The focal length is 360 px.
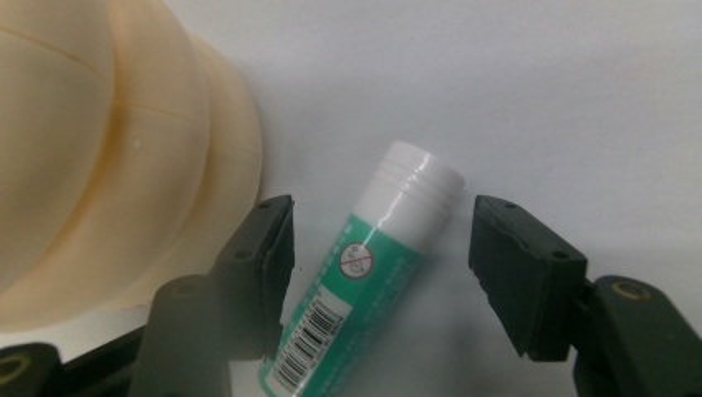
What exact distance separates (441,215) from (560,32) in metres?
0.08

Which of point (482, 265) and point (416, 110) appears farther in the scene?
point (416, 110)

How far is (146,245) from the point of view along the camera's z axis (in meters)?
0.09

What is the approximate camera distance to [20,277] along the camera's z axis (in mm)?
67

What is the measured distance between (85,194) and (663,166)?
151 mm

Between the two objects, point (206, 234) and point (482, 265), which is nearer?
point (482, 265)

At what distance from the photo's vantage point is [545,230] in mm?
75

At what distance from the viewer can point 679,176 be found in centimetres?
10.6

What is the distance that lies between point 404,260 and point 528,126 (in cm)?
6.2

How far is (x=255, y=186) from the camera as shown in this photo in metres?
0.12

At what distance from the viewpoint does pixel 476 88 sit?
121mm

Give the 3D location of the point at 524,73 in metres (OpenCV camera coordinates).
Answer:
(0.058, -0.042, 0.119)

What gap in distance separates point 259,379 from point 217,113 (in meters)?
0.08

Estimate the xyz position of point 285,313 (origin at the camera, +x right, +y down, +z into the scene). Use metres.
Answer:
(-0.022, 0.040, 0.126)

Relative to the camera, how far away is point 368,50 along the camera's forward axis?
0.431ft

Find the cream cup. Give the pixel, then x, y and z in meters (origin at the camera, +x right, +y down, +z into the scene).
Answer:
(105, 161), at (-0.049, -0.008, 0.072)

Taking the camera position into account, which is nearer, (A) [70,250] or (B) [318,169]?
(A) [70,250]

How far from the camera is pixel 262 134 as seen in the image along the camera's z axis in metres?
0.14
